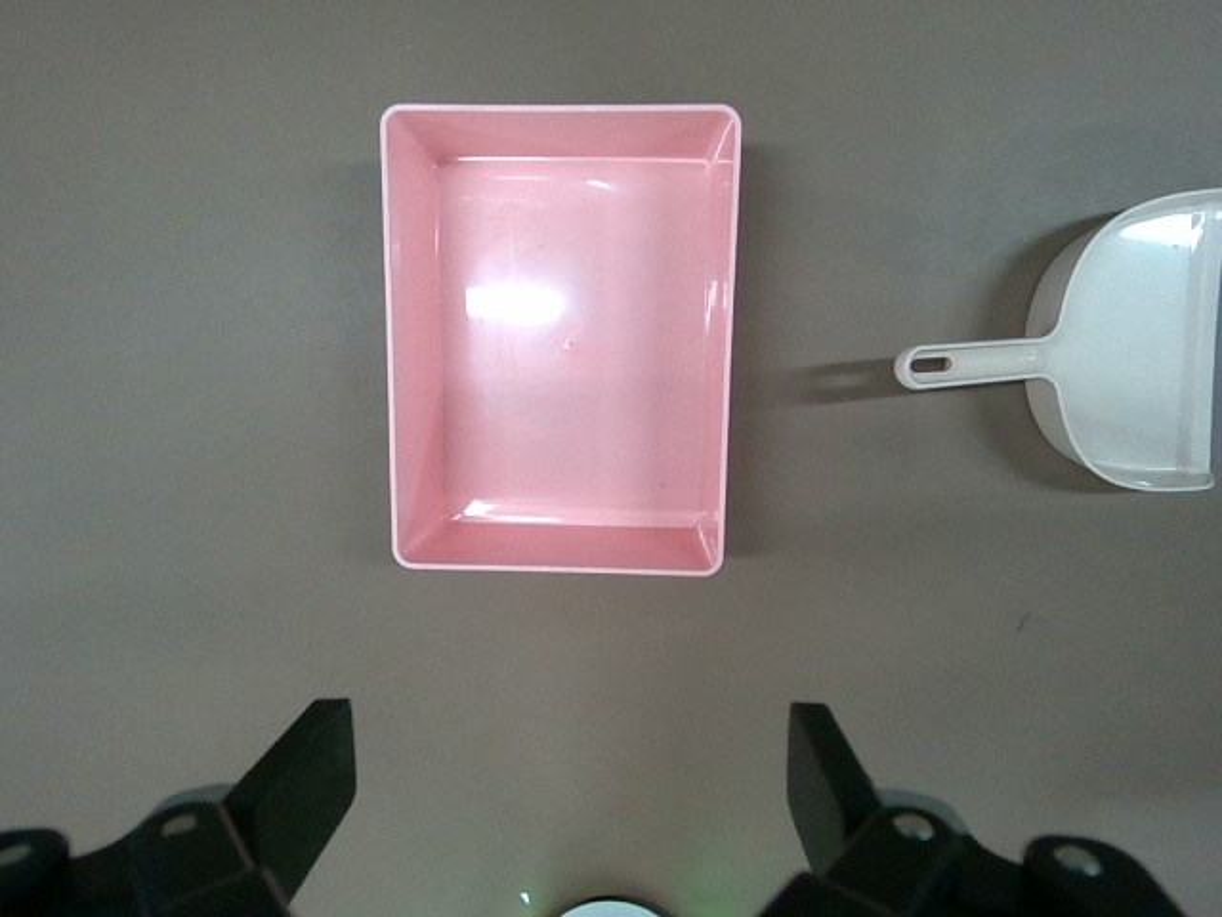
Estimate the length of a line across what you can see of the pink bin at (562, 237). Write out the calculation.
Real size ≈ 32.0 cm
Opposite edges: (561, 107), (561, 570)
Size in the image = 570 − 107 = 463 px
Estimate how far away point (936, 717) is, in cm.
64.7
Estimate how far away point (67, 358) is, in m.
0.620
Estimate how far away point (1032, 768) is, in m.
0.652
